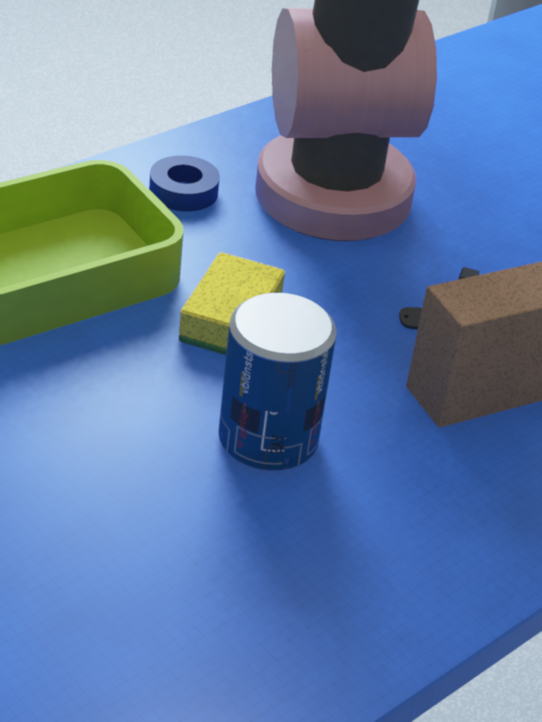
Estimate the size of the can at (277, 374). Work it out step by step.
Actual size ≈ 12.6 cm
Opposite edges: (268, 469), (286, 294)
Size in pixels = √((286 - 268)² + (469 - 294)²) = 176 px
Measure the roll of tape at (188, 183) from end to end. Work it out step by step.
Actual size ≈ 6.0 cm
Opposite edges: (150, 181), (218, 185)
Size in pixels = √((218 - 150)² + (185 - 181)²) = 68 px
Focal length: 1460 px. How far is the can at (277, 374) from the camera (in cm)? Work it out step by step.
Depth = focal length × actual size / size in pixels = 1460 × 12.6 / 176 = 104.5 cm
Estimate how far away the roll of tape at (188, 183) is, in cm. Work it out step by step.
Depth = focal length × actual size / size in pixels = 1460 × 6.0 / 68 = 128.8 cm
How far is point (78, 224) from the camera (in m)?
1.251
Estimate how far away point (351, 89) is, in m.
1.197
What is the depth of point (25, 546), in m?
0.968
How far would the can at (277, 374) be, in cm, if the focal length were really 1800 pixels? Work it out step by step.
Depth = focal length × actual size / size in pixels = 1800 × 12.6 / 176 = 128.9 cm
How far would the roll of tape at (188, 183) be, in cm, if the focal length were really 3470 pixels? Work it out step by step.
Depth = focal length × actual size / size in pixels = 3470 × 6.0 / 68 = 306.2 cm
